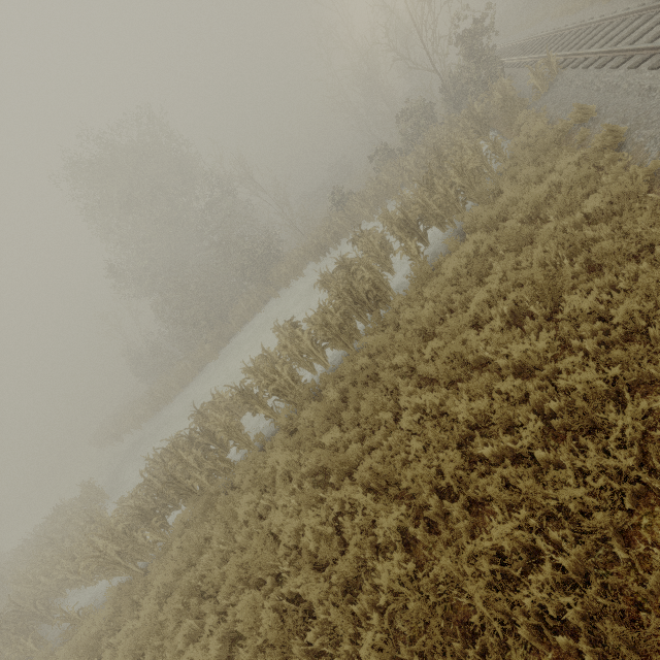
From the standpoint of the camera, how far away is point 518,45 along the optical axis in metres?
22.8

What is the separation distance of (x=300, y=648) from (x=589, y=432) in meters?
4.96

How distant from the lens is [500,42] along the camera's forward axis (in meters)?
30.5

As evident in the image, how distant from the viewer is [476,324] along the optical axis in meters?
7.25

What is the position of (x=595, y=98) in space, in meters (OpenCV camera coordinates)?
(7.58, -6.61, 9.42)

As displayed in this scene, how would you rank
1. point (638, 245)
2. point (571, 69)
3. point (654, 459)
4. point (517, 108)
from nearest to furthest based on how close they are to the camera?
point (654, 459), point (638, 245), point (571, 69), point (517, 108)

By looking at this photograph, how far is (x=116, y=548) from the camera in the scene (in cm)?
1023

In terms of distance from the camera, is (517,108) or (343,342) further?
(517,108)

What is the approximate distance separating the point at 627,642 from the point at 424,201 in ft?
36.9

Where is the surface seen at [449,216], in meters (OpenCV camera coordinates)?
(4.07, -3.89, 11.27)

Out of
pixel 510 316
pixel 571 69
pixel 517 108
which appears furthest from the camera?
pixel 517 108

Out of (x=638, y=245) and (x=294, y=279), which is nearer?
(x=638, y=245)

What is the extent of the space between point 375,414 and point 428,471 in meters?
2.07

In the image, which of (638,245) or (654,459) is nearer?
(654,459)

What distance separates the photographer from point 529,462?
4.54 m

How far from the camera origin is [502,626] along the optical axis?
330cm

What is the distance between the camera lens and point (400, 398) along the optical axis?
736 cm

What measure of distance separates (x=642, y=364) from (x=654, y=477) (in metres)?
1.77

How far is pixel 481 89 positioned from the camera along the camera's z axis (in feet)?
61.1

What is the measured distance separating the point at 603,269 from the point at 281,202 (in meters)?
27.8

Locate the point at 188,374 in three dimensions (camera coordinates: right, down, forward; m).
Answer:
(-11.84, 3.74, 27.55)

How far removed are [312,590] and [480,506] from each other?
115 inches

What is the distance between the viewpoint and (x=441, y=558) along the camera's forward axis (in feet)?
12.9
